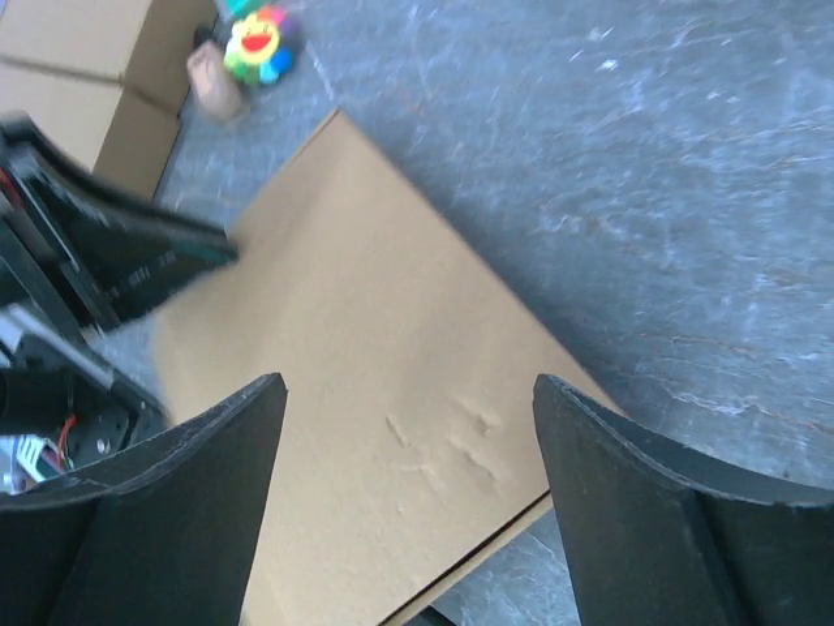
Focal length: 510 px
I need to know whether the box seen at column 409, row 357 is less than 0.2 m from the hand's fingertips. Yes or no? yes
